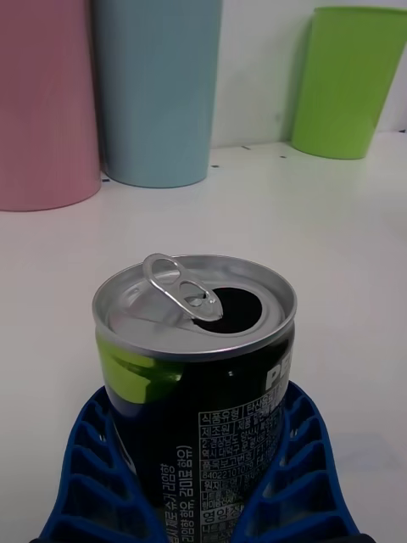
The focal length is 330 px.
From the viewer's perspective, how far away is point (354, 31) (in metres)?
0.51

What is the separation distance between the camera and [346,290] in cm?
27.1

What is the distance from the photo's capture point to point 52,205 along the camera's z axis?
0.37m

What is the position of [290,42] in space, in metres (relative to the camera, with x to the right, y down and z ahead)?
(0.159, -0.415, 0.594)

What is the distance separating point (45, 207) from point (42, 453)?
280 millimetres

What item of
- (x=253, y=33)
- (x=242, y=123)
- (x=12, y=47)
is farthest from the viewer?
(x=242, y=123)

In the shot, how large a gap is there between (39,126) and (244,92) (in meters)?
0.41

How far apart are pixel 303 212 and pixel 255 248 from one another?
11.6cm

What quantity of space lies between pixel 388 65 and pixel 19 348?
66.2 centimetres

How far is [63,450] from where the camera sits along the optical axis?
0.15 m

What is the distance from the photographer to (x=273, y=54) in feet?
1.94

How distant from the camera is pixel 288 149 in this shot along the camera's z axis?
0.65 metres

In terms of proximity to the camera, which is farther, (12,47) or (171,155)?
(171,155)

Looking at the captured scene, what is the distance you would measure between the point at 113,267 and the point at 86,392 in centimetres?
12.2

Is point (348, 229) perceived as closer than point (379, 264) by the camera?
No

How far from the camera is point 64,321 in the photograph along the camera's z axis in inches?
8.85

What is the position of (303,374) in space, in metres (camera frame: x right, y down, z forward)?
(0.060, 0.061, 0.199)

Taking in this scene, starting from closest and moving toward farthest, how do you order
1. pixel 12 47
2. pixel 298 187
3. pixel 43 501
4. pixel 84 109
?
1. pixel 43 501
2. pixel 12 47
3. pixel 84 109
4. pixel 298 187

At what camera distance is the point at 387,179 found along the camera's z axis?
0.53 metres

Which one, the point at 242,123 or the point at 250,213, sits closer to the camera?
the point at 250,213

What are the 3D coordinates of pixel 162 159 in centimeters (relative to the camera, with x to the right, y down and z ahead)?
(-5.0, -14.2, 41.7)

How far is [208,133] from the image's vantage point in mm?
447

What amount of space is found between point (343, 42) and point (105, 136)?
1.348ft
